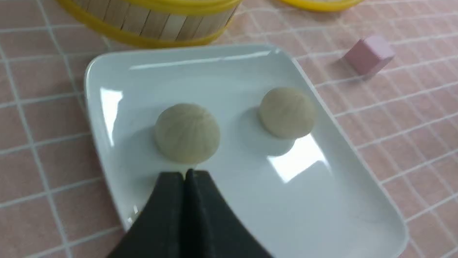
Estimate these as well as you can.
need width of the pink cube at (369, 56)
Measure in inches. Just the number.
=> 2.0
